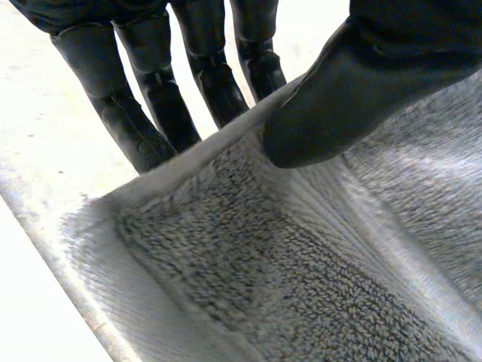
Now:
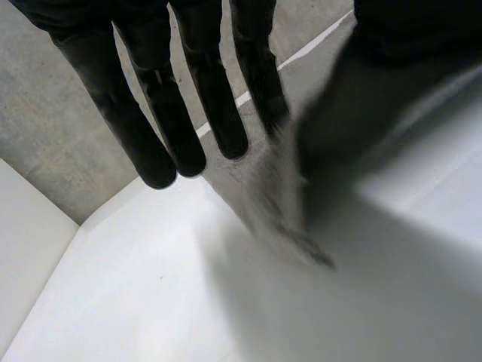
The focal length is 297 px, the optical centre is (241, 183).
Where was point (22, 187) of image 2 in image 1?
[91, 345]
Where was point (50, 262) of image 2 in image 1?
out of view
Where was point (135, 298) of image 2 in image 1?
out of view
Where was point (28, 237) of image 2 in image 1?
out of view
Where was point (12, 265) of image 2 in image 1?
out of view
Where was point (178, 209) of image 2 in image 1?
out of view
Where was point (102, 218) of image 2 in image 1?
out of view
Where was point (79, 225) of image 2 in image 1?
out of view
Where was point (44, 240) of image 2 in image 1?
out of view
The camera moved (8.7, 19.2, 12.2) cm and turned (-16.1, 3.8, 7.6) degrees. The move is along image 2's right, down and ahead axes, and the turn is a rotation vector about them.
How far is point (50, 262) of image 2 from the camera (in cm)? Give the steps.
In image 1: out of view, so can't triangulate
Estimated depth ≈ 46.5 cm
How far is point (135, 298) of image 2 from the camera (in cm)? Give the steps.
In image 1: out of view, so can't triangulate
Estimated depth ≈ 21.1 cm
